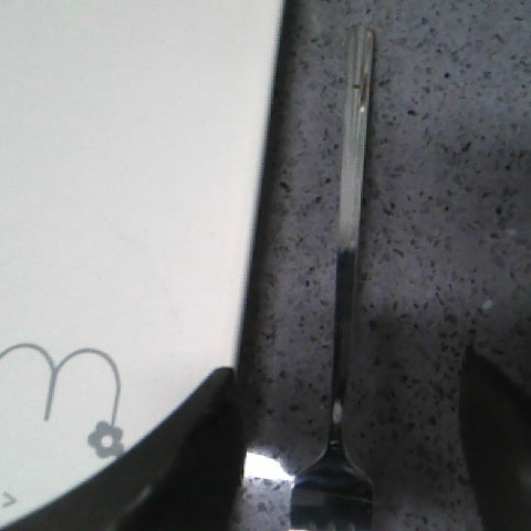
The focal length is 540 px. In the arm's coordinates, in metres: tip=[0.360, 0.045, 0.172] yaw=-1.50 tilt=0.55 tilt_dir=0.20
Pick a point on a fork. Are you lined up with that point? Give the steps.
Fork: pixel (332, 495)
Spot straight below the gripper: (366, 386)
Gap right in the picture ≈ -0.010 m
Gap up in the picture ≈ -0.028 m
Picture right, in the arm's axes = (cos(yaw), sin(yaw)) = (cos(-1.50), sin(-1.50)) = (0.071, -0.997)
Picture up, in the arm's axes = (-sin(yaw), cos(yaw)) = (0.997, 0.071)
Move = gap right × picture right + gap up × picture up = -0.010 × (0.071, -0.997) + (-0.028) × (0.997, 0.071) = (-0.029, 0.008) m
New position = tip + move = (0.360, 0.045) + (-0.029, 0.008) = (0.331, 0.053) m
Distance to move = √((-0.029)² + 0.008²) = 0.030 m
Lined up (within 0.02 m)? 0.030 ≥ 0.02, so no
